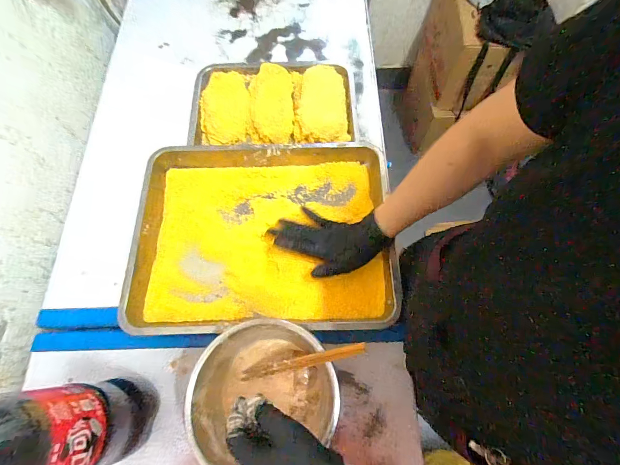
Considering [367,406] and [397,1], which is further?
[397,1]

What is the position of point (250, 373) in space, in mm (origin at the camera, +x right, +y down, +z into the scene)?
(-91, 215, 489)

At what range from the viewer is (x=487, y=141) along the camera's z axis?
0.383 metres

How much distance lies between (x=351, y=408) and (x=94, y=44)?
105.1cm

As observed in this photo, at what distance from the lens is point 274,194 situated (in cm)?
62.5

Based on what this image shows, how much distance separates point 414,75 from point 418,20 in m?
0.276

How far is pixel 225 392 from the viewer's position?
48.6 cm

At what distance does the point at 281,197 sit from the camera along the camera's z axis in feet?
2.049

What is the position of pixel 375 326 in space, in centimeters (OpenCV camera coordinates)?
(10.1, 14.5, 48.9)

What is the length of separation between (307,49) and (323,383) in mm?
736

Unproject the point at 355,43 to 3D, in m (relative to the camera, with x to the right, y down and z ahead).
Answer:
(0.118, -0.479, 0.799)

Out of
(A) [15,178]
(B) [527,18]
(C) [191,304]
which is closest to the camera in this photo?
(C) [191,304]

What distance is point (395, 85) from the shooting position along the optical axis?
1.729 m

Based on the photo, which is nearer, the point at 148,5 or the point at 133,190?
the point at 133,190

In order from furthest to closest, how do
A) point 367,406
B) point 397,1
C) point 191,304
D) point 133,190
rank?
point 397,1 → point 133,190 → point 191,304 → point 367,406

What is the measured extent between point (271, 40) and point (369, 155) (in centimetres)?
42.8

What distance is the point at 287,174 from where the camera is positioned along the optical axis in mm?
638

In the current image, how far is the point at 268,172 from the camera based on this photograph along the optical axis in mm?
635

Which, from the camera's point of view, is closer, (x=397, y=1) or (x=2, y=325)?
(x=2, y=325)

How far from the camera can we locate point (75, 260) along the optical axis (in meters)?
0.600

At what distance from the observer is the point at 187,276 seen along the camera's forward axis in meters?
0.573

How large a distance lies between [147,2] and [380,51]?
1205 millimetres

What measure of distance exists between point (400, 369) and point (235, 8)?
0.954 metres
